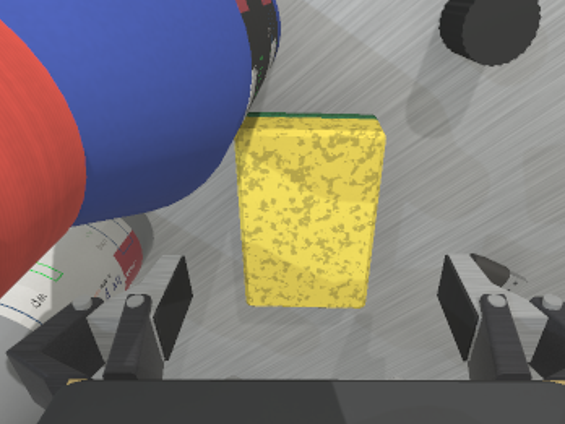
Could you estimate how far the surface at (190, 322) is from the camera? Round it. 0.22 m
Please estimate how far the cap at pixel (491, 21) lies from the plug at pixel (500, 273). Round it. 0.12 m
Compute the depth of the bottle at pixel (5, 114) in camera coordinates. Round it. 0.03 m
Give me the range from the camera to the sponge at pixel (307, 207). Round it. 0.15 m
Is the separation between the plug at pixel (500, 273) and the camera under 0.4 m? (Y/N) Y
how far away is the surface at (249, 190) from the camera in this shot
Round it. 0.15 m
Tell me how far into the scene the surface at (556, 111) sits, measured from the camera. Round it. 0.15 m
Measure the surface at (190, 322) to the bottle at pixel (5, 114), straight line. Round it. 0.21 m
